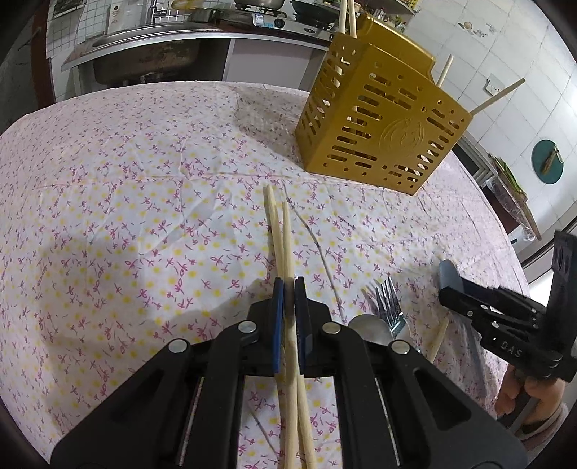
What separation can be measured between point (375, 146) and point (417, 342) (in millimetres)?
174

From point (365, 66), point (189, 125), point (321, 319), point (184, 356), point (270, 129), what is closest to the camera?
point (184, 356)

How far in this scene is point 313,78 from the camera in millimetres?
1057

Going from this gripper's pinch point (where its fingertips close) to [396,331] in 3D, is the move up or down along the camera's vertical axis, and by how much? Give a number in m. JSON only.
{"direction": "down", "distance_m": 0.041}

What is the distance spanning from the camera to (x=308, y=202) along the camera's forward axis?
0.588ft

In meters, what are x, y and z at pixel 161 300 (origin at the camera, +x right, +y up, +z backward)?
(-0.071, -0.040, -0.107)

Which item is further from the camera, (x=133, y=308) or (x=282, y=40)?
(x=282, y=40)

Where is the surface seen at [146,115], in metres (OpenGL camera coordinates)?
(-0.153, 0.123, -0.181)

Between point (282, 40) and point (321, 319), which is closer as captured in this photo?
point (321, 319)

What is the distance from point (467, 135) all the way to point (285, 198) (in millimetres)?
1477

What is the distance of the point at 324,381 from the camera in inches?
4.25

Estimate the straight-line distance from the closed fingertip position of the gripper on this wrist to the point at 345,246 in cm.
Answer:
6.0

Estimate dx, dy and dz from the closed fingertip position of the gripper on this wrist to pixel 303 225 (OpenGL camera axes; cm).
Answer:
(1.2, 3.8, -3.6)

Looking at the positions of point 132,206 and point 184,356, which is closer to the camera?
point 184,356

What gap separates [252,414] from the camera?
8.8cm

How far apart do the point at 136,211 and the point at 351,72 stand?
18.2 cm

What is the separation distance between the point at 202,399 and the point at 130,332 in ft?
0.272

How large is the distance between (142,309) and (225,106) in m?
0.228

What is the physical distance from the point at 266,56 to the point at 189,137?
3.092 feet

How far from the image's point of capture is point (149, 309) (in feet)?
0.332

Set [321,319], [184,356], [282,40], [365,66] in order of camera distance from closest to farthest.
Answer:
[184,356], [321,319], [365,66], [282,40]

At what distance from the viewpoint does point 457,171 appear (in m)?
0.382

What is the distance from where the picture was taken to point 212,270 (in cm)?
12.7

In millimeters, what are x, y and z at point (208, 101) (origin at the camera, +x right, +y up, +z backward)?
(-96, 155, -224)

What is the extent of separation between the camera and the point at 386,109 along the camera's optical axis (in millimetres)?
152

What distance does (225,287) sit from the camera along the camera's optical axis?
124mm

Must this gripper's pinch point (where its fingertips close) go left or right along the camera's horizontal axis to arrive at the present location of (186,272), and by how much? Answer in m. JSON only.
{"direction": "left", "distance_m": 0.060}
